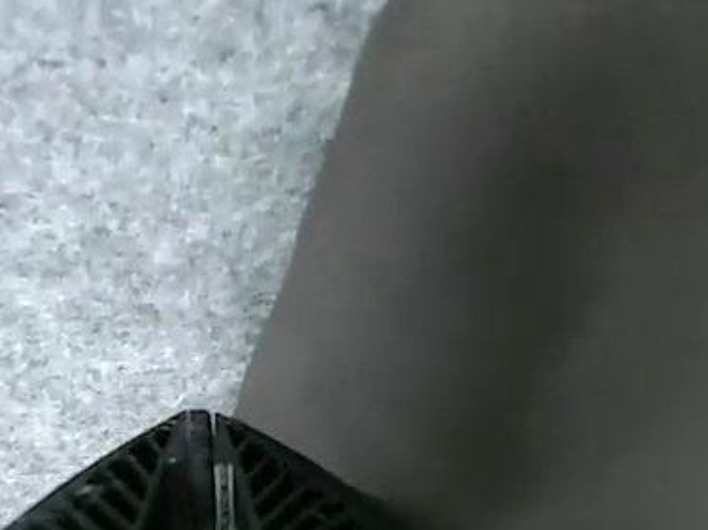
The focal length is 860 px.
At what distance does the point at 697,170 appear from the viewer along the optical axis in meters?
0.117

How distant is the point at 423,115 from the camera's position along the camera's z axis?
0.113m

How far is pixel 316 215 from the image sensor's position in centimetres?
11.9

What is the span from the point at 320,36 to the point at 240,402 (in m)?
0.057

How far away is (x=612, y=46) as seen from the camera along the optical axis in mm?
109

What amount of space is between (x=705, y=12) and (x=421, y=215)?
40 millimetres

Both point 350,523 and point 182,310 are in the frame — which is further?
point 182,310

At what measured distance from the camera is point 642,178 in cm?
11.8

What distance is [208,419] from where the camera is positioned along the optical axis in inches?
5.04

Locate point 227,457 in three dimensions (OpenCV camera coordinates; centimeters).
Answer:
(-1.8, 2.7, 11.8)

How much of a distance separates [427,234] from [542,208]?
15 mm

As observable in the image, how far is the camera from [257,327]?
127 millimetres

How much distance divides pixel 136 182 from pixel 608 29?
0.202ft

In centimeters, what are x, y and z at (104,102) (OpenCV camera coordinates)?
(-3.2, -2.1, 10.8)

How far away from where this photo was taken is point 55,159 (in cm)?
11.0
